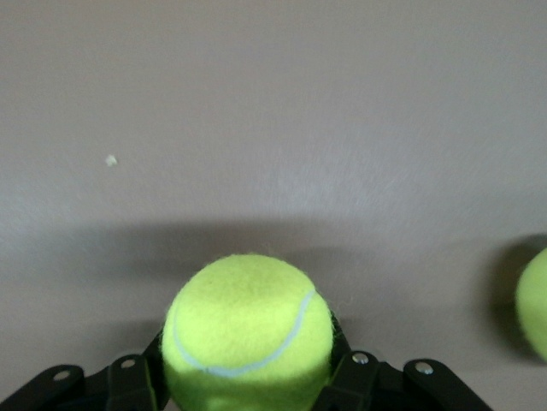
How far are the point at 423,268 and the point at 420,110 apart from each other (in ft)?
0.275

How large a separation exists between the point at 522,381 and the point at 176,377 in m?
0.175

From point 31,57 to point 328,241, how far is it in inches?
7.44

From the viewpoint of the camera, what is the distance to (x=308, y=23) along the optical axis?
17.8 centimetres

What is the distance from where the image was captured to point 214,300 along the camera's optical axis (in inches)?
4.51

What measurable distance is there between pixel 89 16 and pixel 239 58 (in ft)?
0.282

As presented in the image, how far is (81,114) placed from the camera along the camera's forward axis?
177 mm

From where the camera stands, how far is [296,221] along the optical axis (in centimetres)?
17.4

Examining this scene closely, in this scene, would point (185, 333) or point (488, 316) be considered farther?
point (488, 316)

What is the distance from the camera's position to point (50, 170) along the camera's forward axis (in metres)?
0.176

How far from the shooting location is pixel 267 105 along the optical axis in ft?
0.581

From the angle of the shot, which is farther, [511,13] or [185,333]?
[511,13]

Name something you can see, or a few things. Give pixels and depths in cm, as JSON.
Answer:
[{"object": "ball", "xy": [249, 325], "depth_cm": 10.8}]

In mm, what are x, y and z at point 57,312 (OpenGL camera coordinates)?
(-115, -55, -173)

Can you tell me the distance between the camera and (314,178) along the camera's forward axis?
175 millimetres

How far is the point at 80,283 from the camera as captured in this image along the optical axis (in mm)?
173

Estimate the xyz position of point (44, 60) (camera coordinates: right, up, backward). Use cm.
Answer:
(-12.6, 8.0, -17.9)
